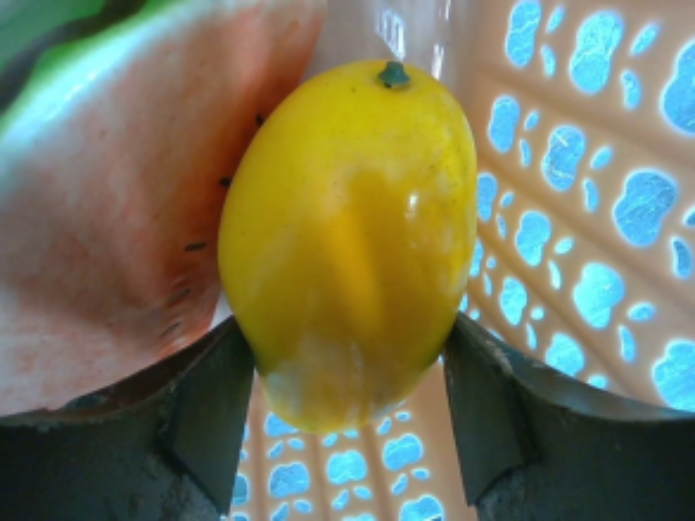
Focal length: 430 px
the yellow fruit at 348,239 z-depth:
0.093 m
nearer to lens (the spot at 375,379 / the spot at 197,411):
the spot at 197,411
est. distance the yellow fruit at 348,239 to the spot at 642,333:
0.061 m
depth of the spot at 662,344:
0.077 m
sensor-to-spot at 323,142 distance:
0.091 m
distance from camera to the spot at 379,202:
0.091 m
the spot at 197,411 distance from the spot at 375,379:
0.047 m
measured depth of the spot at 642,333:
0.081 m
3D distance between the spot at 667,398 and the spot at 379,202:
0.066 m
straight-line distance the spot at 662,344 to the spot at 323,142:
0.077 m
